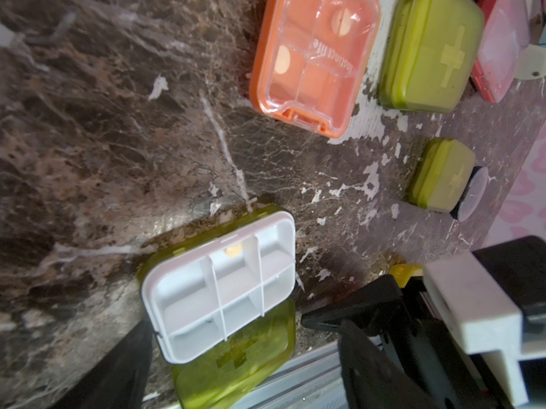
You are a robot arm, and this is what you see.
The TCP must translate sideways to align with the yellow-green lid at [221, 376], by 18 mm to the left.
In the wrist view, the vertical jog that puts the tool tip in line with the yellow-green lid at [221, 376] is 105 mm down.
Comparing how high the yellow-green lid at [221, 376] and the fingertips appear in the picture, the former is lower.
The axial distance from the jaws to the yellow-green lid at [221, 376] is 40 mm.
